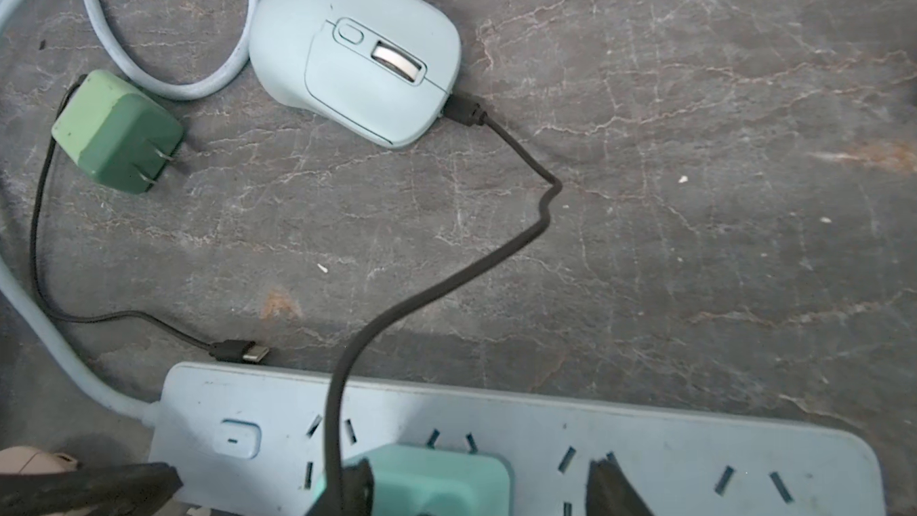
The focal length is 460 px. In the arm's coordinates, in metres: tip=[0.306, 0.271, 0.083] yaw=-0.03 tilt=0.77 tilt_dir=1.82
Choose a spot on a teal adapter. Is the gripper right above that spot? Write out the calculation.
Teal adapter: pixel (475, 510)
Where the gripper would land: (493, 472)
Gap right in the picture: about -0.002 m
Gap up in the picture: about -0.006 m
Picture right, in the arm's axes = (cos(yaw), sin(yaw)) = (cos(-0.03), sin(-0.03)) = (1.000, -0.030)
Picture up, in the arm's axes = (-sin(yaw), cos(yaw)) = (0.030, 1.000)
Move = gap right * picture right + gap up * picture up = -0.002 * (1.000, -0.030) + (-0.006) * (0.030, 1.000) = (-0.002, -0.006) m
Target = tip + move = (0.306, 0.271) + (-0.002, -0.006) = (0.304, 0.265) m
Length of the move = sqrt((-0.002)^2 + (-0.006)^2) = 0.006 m
Lined up (within 0.02 m)? 0.006 < 0.02, so yes
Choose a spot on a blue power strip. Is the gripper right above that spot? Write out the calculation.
Blue power strip: pixel (684, 455)
Where the gripper would land: (493, 472)
Gap right in the picture: about 0.047 m
Gap up in the picture: about -0.001 m
Picture right, in the arm's axes = (cos(yaw), sin(yaw)) = (cos(-0.03), sin(-0.03)) = (1.000, -0.030)
Picture up, in the arm's axes = (-sin(yaw), cos(yaw)) = (0.030, 1.000)
Move = gap right * picture right + gap up * picture up = 0.047 * (1.000, -0.030) + (-0.001) * (0.030, 1.000) = (0.047, -0.002) m
Target = tip + move = (0.306, 0.271) + (0.047, -0.002) = (0.353, 0.269) m
Length of the move = sqrt(0.047^2 + (-0.002)^2) = 0.047 m
Lined up (within 0.02 m)? 0.047 >= 0.02, so no
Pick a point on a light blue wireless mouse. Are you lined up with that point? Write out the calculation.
Light blue wireless mouse: pixel (355, 53)
Where the gripper would land: (493, 472)
Gap right in the picture: about -0.061 m
Gap up in the picture: about 0.130 m
Picture right, in the arm's axes = (cos(yaw), sin(yaw)) = (cos(-0.03), sin(-0.03)) = (1.000, -0.030)
Picture up, in the arm's axes = (-sin(yaw), cos(yaw)) = (0.030, 1.000)
Move = gap right * picture right + gap up * picture up = -0.061 * (1.000, -0.030) + 0.130 * (0.030, 1.000) = (-0.057, 0.132) m
Target = tip + move = (0.306, 0.271) + (-0.057, 0.132) = (0.249, 0.403) m
Length of the move = sqrt((-0.057)^2 + 0.132^2) = 0.144 m
Lined up (within 0.02 m)? 0.144 >= 0.02, so no
